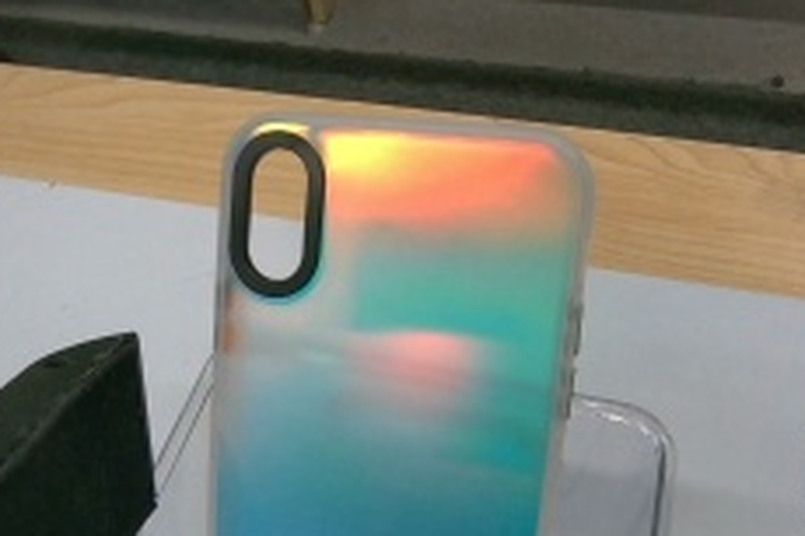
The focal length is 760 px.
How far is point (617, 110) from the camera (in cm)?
126.6
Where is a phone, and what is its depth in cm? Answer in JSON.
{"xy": [400, 348], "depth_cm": 14.9}
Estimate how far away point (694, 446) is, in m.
0.225
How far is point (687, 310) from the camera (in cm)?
25.4
